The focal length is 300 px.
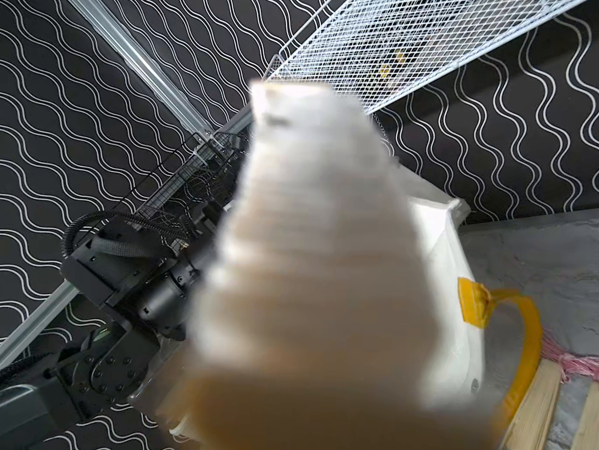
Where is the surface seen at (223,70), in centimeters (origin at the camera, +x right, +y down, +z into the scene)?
(-15.6, -30.0, 64.1)

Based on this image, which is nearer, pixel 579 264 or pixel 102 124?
pixel 579 264

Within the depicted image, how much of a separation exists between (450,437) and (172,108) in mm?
841

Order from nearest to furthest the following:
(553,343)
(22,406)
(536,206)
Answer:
(22,406)
(553,343)
(536,206)

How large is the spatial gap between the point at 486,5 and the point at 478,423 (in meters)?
0.41

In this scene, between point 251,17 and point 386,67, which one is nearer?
point 386,67

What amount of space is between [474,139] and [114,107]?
0.74 m

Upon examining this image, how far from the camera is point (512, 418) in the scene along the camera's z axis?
30.9 centimetres

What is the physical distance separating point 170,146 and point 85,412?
60.8 centimetres

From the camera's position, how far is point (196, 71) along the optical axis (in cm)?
68.2

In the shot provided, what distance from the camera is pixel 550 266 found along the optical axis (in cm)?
38.8

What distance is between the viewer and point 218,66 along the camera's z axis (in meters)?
0.64

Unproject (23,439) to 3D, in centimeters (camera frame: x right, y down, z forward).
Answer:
(-22.3, 16.3, 25.8)

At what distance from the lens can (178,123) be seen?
782 mm

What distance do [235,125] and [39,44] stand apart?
1.259ft

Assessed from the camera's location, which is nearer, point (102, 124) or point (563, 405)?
point (563, 405)

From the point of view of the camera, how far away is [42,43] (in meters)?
0.63

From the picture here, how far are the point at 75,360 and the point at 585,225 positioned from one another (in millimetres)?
628

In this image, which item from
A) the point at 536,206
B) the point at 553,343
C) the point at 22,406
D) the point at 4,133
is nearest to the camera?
the point at 22,406

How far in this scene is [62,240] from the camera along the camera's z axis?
0.61 m

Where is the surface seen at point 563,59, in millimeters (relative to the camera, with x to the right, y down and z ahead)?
(342, -199, 354)

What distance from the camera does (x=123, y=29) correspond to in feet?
2.31

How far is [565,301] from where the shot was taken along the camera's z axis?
346mm
